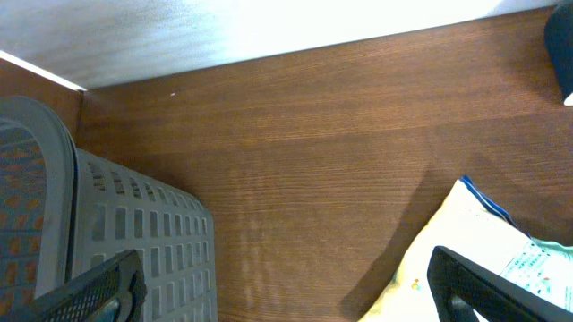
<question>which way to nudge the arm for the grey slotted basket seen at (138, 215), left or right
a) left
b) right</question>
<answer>a) left</answer>
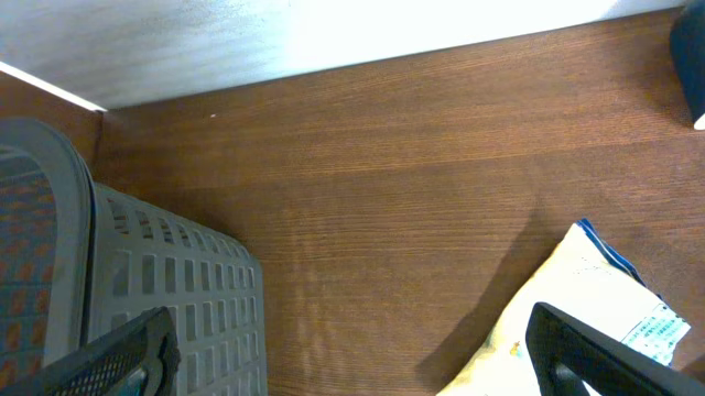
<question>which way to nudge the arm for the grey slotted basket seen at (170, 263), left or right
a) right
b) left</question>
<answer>b) left</answer>
